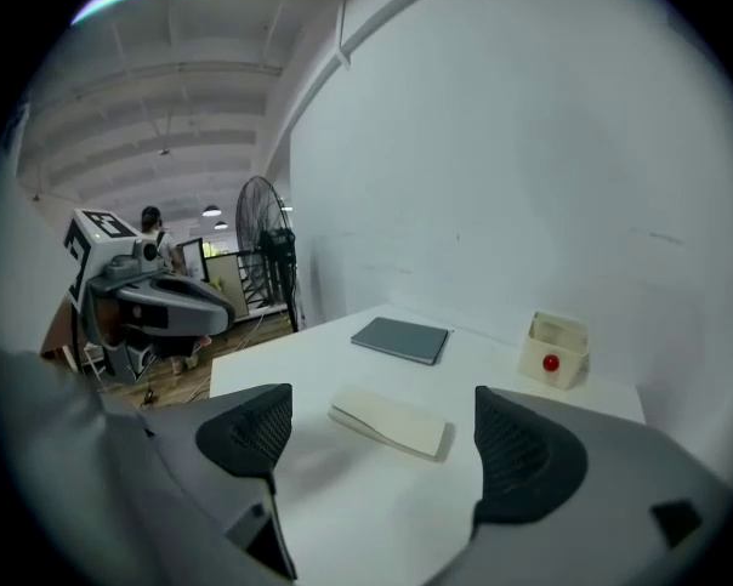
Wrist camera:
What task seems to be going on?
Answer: I seem to be reaching toward the flat items on the white table, perhaps to pick one up, though the exact goal isn't clear.
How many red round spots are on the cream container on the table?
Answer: There is one red round spot visible on the cream container.
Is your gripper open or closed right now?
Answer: My gripper is open, with a wide gap between its two fingers.
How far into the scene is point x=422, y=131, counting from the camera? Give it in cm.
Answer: 44.0 centimetres.
